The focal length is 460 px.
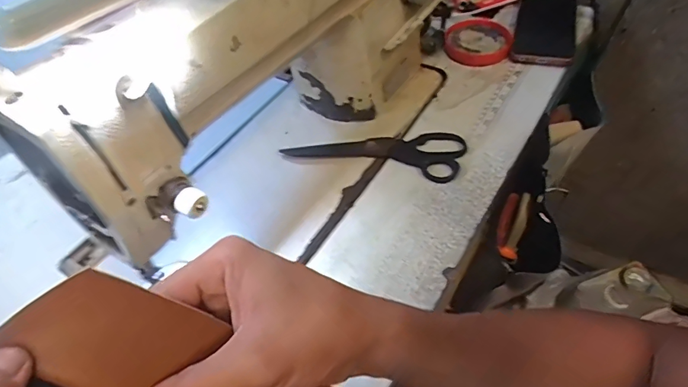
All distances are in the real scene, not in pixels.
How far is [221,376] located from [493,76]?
485mm

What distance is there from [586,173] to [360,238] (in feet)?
2.418

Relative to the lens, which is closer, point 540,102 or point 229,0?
point 229,0

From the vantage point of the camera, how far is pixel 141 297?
21.0 cm

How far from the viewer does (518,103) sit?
53.7cm

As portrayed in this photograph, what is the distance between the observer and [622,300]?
2.875 feet

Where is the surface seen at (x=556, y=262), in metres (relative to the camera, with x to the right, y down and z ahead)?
(0.239, 0.078, 0.508)

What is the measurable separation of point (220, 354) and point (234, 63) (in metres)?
0.201

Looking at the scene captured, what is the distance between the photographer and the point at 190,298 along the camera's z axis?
0.743 ft

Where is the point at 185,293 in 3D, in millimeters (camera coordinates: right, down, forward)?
(-78, 49, 226)

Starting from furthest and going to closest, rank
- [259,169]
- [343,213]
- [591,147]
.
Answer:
1. [591,147]
2. [259,169]
3. [343,213]

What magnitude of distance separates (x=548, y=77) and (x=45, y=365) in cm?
56.0

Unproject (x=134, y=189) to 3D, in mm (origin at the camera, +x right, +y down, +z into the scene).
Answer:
(-132, -2, 290)

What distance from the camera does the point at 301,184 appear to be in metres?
0.480

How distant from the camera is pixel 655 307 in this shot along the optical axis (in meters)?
0.881

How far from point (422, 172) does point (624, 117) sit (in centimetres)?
55.2

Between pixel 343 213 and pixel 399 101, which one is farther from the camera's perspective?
pixel 399 101

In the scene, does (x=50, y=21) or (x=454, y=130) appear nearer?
(x=50, y=21)

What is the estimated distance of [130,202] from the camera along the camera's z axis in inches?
11.59

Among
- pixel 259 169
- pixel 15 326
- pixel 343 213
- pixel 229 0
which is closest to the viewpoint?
pixel 15 326

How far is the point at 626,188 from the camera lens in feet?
3.166

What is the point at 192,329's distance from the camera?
219 millimetres

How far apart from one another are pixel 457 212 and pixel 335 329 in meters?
0.253
